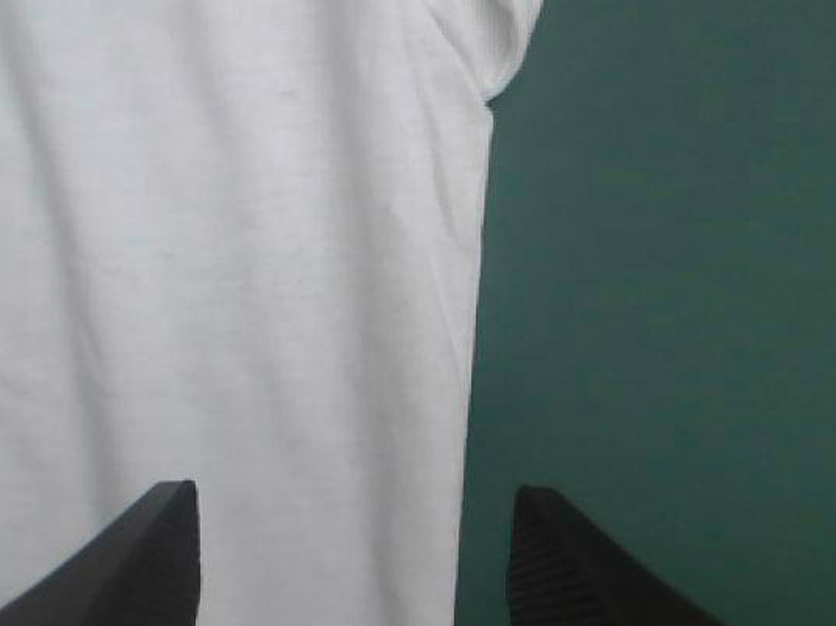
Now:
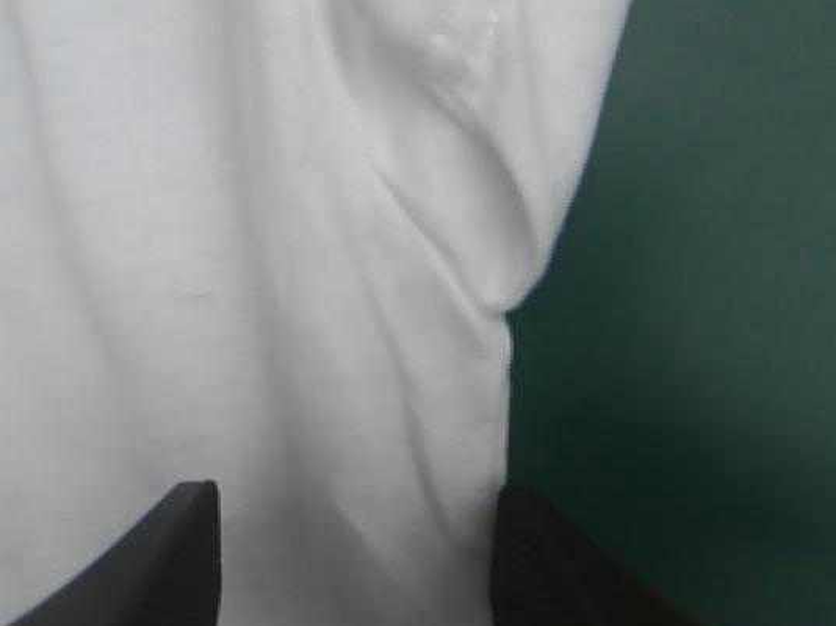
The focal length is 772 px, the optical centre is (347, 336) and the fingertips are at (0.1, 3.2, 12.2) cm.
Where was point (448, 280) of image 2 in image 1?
[467, 81]
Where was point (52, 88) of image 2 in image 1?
out of view
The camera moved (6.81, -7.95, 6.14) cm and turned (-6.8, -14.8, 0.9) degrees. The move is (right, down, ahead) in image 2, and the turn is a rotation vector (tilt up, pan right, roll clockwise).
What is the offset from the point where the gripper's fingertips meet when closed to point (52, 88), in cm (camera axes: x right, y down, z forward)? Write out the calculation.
Same point in image 1: out of view, so can't triangulate
Depth ≈ 13.8 cm
Right of the camera = (x − centre x) × depth ÷ focal length = (52 − 347) × 13.8 ÷ 772 = -5.3 cm
Down from the camera = (y − centre y) × depth ÷ focal length = (88 − 336) × 13.8 ÷ 772 = -4.4 cm
From the fingertips = (right, down, depth) − fingertips = (-5.3, -4.4, 13.8) − (0.1, 3.2, 12.2) = (-5.4, -7.6, 1.6) cm
Would the fingertips close on that exact spot? no
